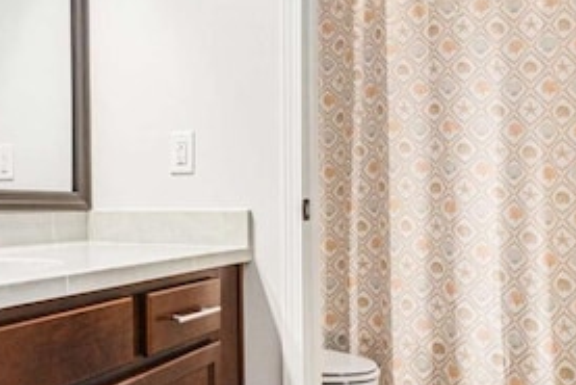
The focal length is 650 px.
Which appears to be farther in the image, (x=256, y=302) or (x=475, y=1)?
(x=475, y=1)

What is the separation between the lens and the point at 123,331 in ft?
3.93

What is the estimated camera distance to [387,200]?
2.85m

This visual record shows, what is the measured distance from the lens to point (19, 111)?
5.65ft

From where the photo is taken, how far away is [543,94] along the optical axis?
265 centimetres

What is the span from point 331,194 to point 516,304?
2.76 feet

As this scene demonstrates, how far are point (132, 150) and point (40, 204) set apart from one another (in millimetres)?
317

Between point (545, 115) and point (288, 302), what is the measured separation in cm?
143

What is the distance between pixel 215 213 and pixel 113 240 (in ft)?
1.19

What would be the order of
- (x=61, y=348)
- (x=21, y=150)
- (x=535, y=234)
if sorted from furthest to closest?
(x=535, y=234) → (x=21, y=150) → (x=61, y=348)

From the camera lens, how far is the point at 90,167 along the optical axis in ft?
6.33

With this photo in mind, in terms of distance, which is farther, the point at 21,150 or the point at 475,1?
the point at 475,1

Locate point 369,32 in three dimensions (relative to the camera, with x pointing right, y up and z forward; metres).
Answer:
(0.32, 0.67, 2.89)

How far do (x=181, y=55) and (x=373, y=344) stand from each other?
160 cm

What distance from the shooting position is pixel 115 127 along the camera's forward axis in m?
1.91

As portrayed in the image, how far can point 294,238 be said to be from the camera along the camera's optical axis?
1.71 m

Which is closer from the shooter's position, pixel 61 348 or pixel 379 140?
pixel 61 348

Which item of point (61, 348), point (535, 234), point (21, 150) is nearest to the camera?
point (61, 348)

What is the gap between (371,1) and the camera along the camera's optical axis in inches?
114

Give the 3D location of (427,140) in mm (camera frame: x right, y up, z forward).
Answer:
(543, 205, 2805)

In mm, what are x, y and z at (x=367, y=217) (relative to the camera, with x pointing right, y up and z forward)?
(319, -112, 2887)

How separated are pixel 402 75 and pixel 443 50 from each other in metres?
0.18

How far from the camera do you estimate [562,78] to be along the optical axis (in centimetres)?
262
